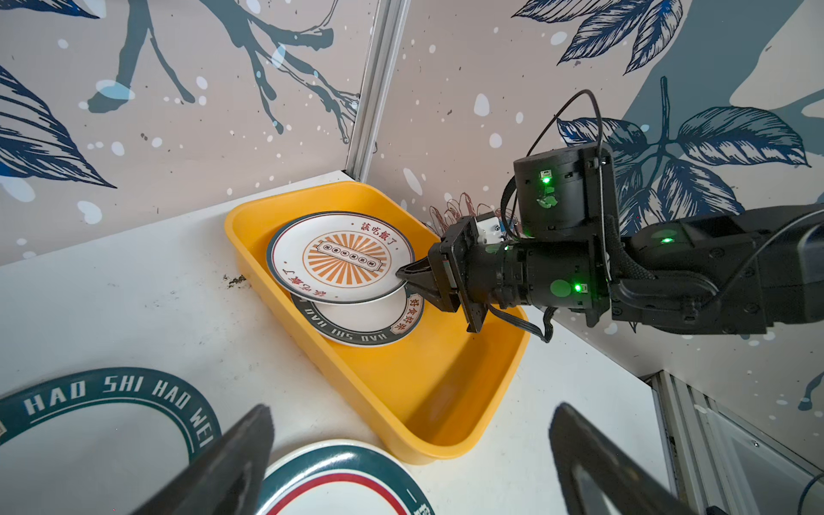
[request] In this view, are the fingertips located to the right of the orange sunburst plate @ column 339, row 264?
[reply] yes
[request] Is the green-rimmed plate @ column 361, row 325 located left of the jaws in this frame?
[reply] yes
